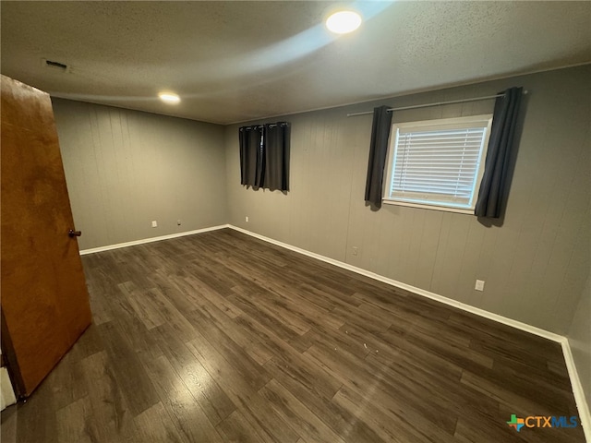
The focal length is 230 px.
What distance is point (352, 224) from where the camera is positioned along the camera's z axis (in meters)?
3.24

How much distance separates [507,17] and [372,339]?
235 centimetres

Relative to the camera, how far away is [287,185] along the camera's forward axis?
3.99 metres

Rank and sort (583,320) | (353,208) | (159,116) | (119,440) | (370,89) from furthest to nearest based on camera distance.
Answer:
(159,116) → (353,208) → (370,89) → (583,320) → (119,440)

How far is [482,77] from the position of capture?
2049mm

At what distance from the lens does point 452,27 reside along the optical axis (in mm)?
1355

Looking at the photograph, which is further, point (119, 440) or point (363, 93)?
point (363, 93)

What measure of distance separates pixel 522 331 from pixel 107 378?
348 centimetres

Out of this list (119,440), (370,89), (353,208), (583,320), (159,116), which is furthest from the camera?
(159,116)

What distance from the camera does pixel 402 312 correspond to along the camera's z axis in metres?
2.38

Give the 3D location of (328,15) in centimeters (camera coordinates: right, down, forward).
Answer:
(19, -117, 128)

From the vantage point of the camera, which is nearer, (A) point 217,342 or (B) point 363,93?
(A) point 217,342

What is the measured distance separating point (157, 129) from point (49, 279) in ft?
10.7

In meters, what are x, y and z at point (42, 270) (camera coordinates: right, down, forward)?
(-1.72, 0.34, 1.53)

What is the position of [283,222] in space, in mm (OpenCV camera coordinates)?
(-215, 26, 4203)

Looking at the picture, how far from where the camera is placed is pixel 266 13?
1.28 m

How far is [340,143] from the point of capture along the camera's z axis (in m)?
3.21

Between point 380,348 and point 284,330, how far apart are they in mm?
832

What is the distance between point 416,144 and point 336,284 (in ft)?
6.36

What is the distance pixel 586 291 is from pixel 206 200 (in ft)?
17.7

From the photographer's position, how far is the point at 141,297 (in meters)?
2.47

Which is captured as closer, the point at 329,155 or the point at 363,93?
the point at 363,93

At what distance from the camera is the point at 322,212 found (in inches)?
141
